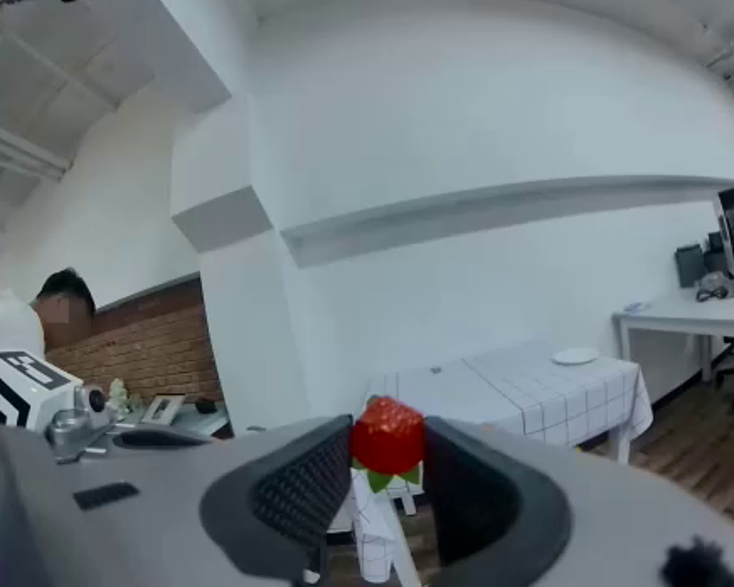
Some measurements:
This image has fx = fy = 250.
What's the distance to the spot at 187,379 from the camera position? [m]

1.276 meters

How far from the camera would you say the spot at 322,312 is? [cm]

117.7 centimeters

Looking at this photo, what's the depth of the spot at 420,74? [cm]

100.2 centimeters

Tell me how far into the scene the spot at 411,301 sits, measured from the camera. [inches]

44.7 inches

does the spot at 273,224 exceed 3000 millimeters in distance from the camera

no

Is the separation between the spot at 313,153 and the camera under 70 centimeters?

no

